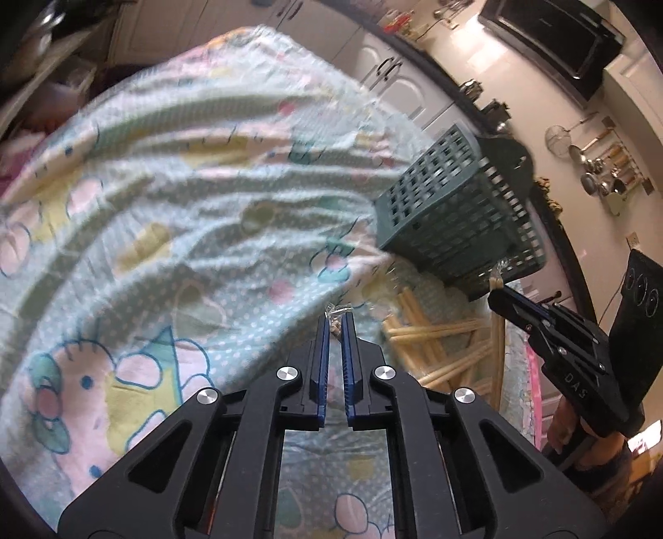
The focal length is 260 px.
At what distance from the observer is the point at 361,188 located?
0.25 m

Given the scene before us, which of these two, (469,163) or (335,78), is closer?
(469,163)

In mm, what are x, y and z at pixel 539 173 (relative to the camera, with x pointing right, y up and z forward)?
(1045, 453, 903)

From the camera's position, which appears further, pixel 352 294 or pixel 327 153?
pixel 327 153

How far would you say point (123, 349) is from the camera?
85mm

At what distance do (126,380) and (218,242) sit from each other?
0.305 feet

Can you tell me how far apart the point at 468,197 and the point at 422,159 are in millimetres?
67

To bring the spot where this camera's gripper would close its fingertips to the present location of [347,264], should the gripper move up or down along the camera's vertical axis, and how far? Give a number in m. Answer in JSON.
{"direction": "up", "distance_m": 0.035}

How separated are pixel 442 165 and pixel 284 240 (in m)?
0.14

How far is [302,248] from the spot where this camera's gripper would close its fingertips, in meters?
0.06

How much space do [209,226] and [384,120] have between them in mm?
403

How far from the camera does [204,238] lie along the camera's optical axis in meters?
0.13

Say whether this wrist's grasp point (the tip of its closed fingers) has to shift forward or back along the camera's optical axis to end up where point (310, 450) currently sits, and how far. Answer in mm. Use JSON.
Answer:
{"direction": "back", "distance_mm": 18}

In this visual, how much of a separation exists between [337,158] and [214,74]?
18.1cm

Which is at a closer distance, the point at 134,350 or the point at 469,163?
the point at 134,350

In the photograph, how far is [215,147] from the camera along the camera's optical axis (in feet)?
0.55

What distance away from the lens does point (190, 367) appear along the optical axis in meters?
0.10

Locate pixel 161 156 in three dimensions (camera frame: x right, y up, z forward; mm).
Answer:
(-118, 75, 137)

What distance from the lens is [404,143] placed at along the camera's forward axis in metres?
0.41

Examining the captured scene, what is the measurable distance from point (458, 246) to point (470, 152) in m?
0.09

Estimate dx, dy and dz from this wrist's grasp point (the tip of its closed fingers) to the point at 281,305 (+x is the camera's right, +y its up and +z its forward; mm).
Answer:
(-29, 11, 15)

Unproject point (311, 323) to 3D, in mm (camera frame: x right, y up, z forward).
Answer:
(-12, -34, 147)

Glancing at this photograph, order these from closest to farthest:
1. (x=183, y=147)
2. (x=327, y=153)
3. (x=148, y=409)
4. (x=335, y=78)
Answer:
(x=148, y=409) < (x=183, y=147) < (x=327, y=153) < (x=335, y=78)

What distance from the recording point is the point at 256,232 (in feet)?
0.52

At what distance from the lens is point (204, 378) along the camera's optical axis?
100 millimetres

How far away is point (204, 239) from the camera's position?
13.4 cm

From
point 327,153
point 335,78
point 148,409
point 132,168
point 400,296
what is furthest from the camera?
point 335,78
